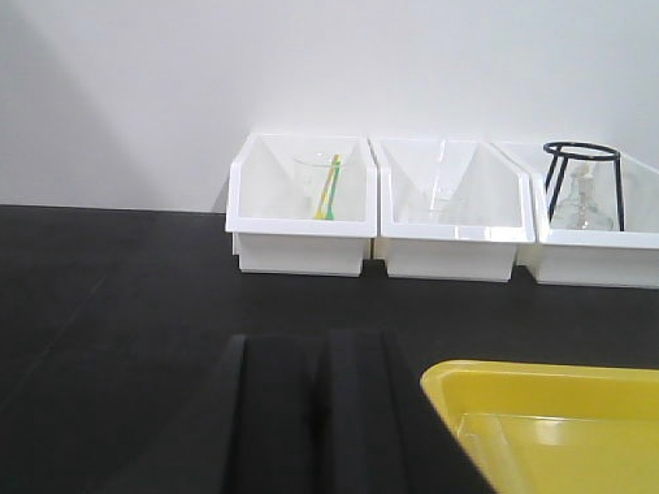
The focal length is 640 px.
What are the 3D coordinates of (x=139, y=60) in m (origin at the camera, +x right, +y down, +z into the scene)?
(-0.242, -0.238, 0.804)

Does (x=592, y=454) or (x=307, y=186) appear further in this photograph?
(x=307, y=186)

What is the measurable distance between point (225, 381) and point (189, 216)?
2.553 feet

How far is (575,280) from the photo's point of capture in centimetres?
68.9

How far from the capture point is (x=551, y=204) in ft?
2.356

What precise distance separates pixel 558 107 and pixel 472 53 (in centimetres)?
13.4

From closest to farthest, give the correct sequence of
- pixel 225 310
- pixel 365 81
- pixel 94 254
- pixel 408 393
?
pixel 408 393 < pixel 225 310 < pixel 94 254 < pixel 365 81

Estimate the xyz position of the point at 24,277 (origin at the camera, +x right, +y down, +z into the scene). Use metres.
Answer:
(-0.310, 0.031, 0.647)

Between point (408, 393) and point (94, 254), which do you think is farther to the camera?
point (94, 254)

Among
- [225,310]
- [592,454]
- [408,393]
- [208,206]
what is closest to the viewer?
[408,393]

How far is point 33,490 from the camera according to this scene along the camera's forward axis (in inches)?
14.61

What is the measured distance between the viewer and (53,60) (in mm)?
801

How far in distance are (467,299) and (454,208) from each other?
0.225 m

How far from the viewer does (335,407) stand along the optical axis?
0.291ft

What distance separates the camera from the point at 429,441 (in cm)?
8.4

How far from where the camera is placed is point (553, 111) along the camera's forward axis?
83.9cm

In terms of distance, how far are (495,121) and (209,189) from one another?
0.392 metres

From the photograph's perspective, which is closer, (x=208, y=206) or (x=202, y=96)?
(x=202, y=96)

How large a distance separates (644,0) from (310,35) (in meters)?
0.412

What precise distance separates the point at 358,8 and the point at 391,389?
763 millimetres

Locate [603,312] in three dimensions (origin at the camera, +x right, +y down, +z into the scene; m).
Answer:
(0.265, 0.063, 0.634)

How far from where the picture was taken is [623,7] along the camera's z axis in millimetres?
794

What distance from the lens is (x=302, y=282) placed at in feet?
2.180
